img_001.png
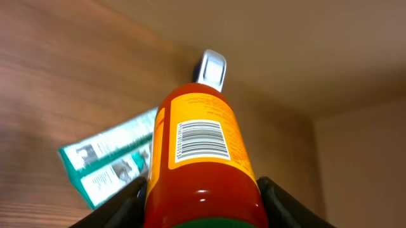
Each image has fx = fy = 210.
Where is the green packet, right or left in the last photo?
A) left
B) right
A)
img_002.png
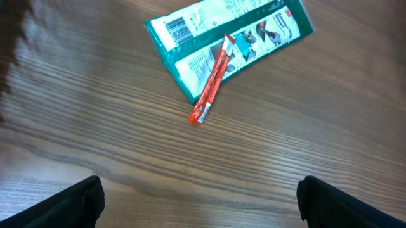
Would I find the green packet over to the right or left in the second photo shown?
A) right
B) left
A)
